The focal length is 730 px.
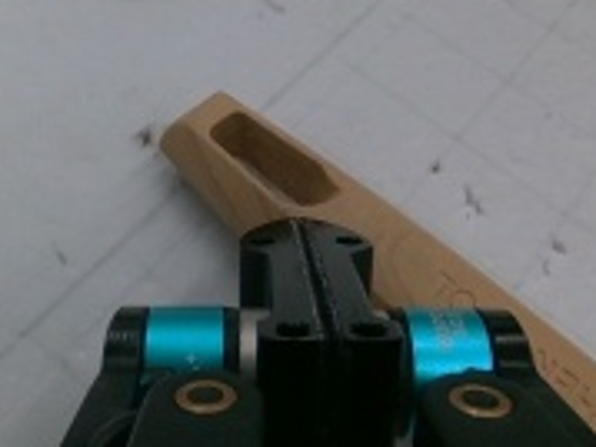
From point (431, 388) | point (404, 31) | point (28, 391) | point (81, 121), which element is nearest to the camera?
point (431, 388)

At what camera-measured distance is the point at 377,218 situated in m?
0.099

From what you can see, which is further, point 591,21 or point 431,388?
point 591,21

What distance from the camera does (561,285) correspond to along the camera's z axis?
12.8 cm

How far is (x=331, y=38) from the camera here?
147 mm

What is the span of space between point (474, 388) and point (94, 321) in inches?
2.48

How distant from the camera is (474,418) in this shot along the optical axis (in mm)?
64

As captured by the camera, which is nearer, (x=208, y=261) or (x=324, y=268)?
(x=324, y=268)

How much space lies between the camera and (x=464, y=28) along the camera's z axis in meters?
0.155

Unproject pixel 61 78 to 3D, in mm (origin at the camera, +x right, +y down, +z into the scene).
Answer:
(-44, -27, 131)

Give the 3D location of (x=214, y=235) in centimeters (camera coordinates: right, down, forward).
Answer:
(-1.4, 0.2, 11.7)

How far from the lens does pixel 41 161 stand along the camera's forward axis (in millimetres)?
122

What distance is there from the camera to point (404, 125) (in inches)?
5.49

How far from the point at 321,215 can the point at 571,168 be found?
0.211 ft

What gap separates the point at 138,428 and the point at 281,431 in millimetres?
17

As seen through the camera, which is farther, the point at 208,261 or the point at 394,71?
the point at 394,71

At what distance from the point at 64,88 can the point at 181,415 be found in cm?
8.6

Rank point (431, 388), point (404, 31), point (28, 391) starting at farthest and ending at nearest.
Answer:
point (404, 31) > point (28, 391) > point (431, 388)

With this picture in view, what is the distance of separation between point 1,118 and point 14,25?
0.88 inches

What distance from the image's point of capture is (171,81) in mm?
135

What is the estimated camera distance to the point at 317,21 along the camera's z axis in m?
0.149

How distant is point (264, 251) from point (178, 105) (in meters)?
0.055

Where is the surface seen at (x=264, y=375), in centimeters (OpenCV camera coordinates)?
(-0.3, 1.5, 7.1)
